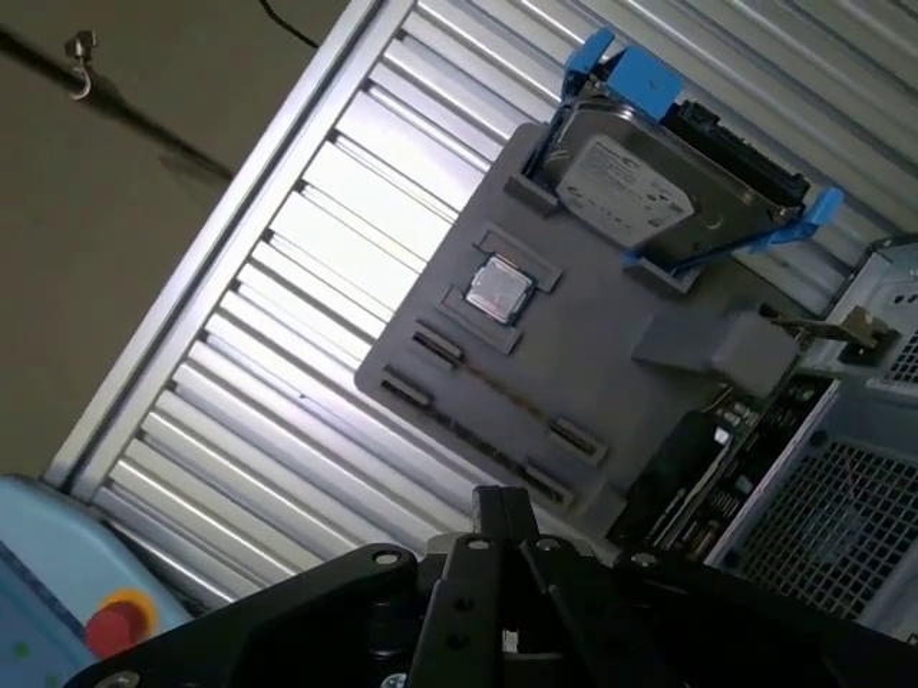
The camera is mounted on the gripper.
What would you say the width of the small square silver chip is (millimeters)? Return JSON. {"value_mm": 35}
